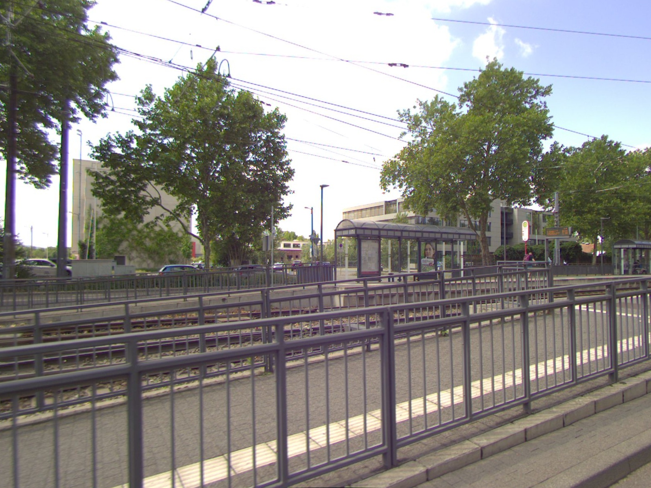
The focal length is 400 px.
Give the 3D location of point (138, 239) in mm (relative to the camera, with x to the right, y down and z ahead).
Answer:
(-27857, -589, 60507)

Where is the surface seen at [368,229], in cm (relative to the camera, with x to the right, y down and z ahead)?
(204, -64, 1886)

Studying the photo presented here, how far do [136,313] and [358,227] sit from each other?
34.6 feet

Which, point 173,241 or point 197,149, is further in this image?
point 173,241

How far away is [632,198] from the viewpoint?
46.1 meters

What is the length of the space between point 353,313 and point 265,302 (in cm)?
370

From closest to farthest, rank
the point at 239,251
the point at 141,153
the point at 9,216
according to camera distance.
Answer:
the point at 9,216, the point at 141,153, the point at 239,251

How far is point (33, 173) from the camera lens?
2443 centimetres

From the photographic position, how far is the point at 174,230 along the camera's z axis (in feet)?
207

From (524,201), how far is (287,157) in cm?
3039

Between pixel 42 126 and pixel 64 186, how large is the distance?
5.49 metres

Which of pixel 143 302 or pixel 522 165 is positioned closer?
pixel 143 302

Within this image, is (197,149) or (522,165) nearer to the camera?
(197,149)

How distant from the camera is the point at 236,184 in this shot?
81.1 feet

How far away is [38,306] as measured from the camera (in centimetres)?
1091

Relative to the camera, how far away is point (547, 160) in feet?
110

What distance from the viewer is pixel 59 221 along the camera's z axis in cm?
2160

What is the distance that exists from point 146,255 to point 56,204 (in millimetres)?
41890

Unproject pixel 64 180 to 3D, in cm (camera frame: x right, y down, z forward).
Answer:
(-1391, -327, 2186)

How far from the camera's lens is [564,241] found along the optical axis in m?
65.3

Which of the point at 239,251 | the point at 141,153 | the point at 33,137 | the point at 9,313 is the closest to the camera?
the point at 9,313

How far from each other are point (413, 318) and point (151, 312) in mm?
6951

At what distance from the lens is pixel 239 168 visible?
23629 mm
